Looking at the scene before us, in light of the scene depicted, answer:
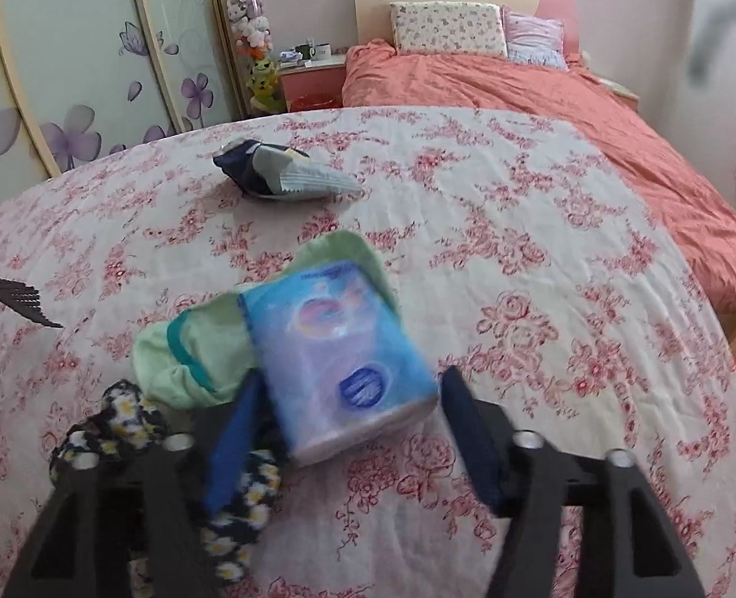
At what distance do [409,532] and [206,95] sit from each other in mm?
2181

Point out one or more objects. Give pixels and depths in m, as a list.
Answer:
- blue packet [340, 352]: 0.112 m

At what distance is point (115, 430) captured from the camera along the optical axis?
8.0cm

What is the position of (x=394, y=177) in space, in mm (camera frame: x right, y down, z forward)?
(19, -86, 231)

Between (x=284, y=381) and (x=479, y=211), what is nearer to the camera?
(x=284, y=381)

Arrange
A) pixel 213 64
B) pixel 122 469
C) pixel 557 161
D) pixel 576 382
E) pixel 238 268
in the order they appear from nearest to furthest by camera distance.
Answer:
pixel 122 469 → pixel 576 382 → pixel 238 268 → pixel 557 161 → pixel 213 64

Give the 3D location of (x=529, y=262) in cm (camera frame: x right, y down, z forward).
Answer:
(8.9, -2.0, 17.4)

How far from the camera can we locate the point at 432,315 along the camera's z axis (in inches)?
6.12

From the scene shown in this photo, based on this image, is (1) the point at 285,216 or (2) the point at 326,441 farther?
(1) the point at 285,216

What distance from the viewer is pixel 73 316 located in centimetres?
16.6

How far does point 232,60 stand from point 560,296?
2.465 m

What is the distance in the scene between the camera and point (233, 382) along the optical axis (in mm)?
128

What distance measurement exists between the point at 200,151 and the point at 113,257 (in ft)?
0.519

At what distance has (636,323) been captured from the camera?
0.468 feet

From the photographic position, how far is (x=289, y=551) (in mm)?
94

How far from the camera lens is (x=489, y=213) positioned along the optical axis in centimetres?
20.1

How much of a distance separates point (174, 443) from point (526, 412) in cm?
12.5

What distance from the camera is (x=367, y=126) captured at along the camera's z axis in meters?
0.294
